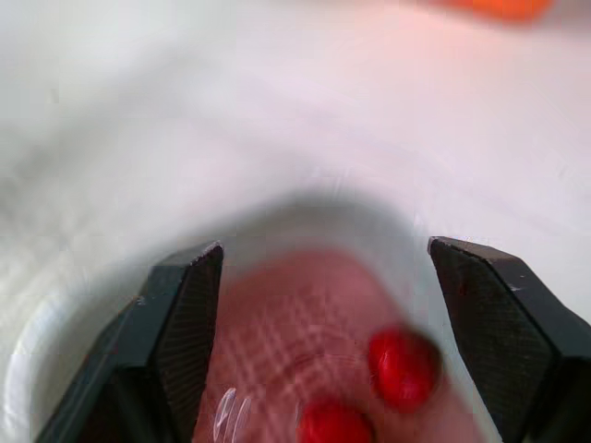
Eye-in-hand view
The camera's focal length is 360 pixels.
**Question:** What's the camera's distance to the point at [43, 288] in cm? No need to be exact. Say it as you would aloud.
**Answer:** nineteen centimetres

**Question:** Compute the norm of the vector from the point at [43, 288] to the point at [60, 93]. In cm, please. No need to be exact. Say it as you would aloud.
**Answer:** sixteen centimetres

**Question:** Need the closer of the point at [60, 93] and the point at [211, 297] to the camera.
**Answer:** the point at [211, 297]

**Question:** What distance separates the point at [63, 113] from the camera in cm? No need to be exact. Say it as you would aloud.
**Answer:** twenty-six centimetres

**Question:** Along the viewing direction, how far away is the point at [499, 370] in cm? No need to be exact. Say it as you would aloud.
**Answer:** seven centimetres

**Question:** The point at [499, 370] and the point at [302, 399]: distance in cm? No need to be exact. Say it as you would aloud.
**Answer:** eleven centimetres

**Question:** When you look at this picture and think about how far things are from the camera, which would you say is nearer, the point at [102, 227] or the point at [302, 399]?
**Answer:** the point at [302, 399]

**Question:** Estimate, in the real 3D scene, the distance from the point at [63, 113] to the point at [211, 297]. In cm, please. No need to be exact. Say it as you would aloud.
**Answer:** twenty-five centimetres

